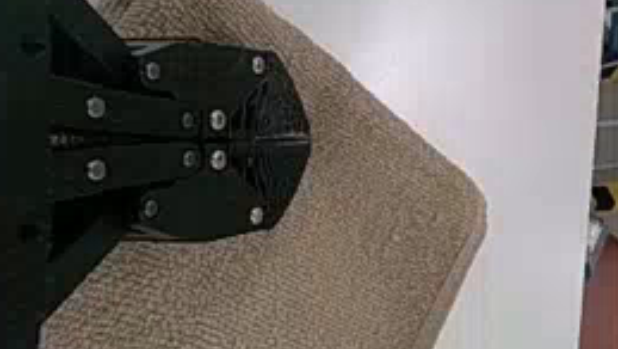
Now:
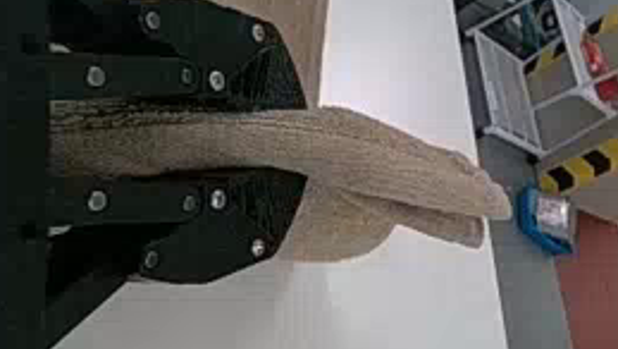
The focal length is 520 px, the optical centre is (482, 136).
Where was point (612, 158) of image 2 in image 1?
out of view
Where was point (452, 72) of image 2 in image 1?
[583, 156]
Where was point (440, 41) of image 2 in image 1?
[580, 111]
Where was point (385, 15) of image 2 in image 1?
[533, 74]
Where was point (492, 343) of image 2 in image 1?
out of view
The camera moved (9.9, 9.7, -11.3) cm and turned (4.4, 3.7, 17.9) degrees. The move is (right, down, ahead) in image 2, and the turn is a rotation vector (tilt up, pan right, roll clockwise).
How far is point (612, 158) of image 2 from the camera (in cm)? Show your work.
Same point in image 1: out of view, so can't triangulate
Depth ≈ 224.5 cm
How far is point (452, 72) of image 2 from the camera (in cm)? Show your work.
Same point in image 1: (583, 156)
Lens distortion: small
Without the rotation = (583, 156) rotated by (-4.4, -3.7, -17.9) degrees = (557, 168)
Parallax in x = 557 − 452 = 105 px
Pixels from centre = 557 − 482 = 75 px
Depth = (focal length × move right − pixels from centre × move ahead) ÷ parallax = (520 × 9.9 − 75 × (-11.3)) ÷ 105 = (5148 − (-847.5)) ÷ 105 = 5995.5 ÷ 105 = 57.1 cm
